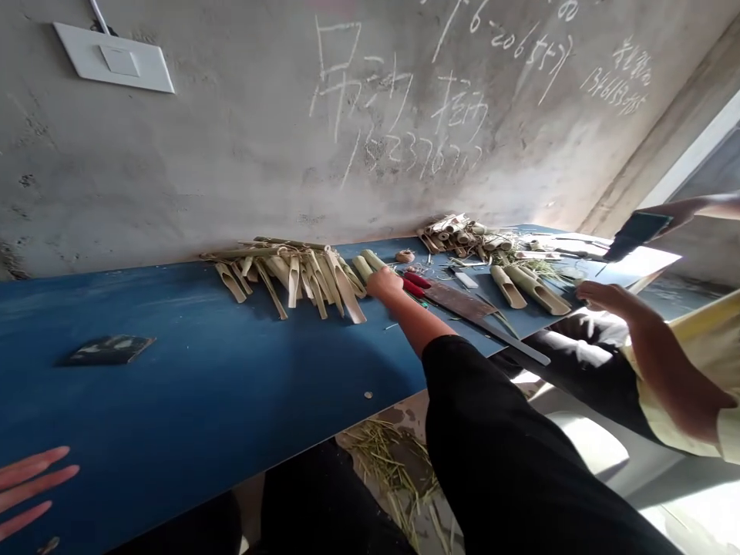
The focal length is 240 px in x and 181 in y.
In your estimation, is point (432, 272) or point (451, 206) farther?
point (451, 206)

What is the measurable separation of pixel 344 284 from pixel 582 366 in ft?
2.458

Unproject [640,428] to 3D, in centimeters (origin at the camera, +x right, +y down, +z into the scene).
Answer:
(69.9, 51.6, 61.9)

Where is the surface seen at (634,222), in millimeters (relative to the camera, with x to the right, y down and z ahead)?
(578, -159, 523)

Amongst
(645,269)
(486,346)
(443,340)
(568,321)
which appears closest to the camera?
(443,340)

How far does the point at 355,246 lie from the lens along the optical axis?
80.9 cm

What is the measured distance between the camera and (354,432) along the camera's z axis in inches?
36.11

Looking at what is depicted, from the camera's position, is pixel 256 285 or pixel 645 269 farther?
pixel 645 269

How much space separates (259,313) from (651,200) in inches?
85.70

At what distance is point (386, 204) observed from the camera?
0.816 m

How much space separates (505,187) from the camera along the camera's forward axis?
1079 millimetres

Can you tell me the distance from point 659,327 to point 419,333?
501 mm

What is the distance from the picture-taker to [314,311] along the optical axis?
1.458 feet

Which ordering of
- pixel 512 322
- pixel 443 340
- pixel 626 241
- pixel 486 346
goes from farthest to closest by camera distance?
pixel 626 241 > pixel 512 322 > pixel 486 346 > pixel 443 340

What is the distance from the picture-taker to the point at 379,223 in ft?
2.801

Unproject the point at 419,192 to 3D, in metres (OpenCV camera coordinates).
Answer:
(0.174, -0.403, 0.854)

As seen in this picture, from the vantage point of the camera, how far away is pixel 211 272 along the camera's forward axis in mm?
558

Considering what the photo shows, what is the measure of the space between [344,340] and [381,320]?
0.280 feet

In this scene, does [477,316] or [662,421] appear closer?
[477,316]

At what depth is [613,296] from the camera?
49.9 centimetres

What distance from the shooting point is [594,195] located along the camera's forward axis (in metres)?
1.551

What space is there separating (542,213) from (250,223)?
61.81 inches

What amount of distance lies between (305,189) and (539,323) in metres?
0.695
